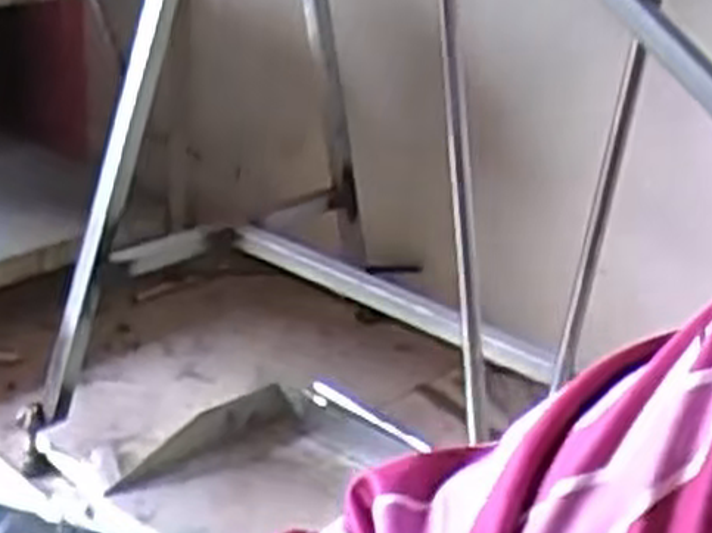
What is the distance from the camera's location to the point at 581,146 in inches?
57.75

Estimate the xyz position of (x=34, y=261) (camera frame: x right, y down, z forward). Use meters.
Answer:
(-0.461, -0.007, 1.574)

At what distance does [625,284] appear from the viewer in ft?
4.974

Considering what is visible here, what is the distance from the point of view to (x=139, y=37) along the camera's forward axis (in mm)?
1689

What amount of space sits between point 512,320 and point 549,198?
0.230 metres

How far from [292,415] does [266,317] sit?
267 millimetres

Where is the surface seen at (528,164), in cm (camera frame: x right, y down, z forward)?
(22.5, -13.5, 147.3)

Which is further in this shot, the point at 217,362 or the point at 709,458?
the point at 217,362

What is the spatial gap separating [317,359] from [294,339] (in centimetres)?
4.6

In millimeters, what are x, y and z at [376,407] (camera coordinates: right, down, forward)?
(26, 184, 1482)

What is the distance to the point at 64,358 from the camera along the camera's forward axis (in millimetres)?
1337

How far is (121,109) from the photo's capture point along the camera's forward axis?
1.807 meters

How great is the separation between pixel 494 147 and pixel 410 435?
0.384 m

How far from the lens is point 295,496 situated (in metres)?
1.322

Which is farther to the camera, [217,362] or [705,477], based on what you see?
[217,362]

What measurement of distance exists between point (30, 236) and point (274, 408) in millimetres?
469

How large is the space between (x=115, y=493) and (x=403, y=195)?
609mm

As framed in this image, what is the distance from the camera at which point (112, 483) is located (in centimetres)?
129.6

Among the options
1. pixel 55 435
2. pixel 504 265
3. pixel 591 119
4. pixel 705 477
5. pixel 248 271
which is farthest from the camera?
pixel 248 271

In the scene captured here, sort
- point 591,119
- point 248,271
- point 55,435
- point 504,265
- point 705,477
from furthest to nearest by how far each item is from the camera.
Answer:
point 248,271 > point 504,265 > point 591,119 > point 55,435 > point 705,477

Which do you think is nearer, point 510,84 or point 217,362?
point 510,84

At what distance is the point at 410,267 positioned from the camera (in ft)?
5.549

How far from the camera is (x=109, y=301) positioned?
1.682 m
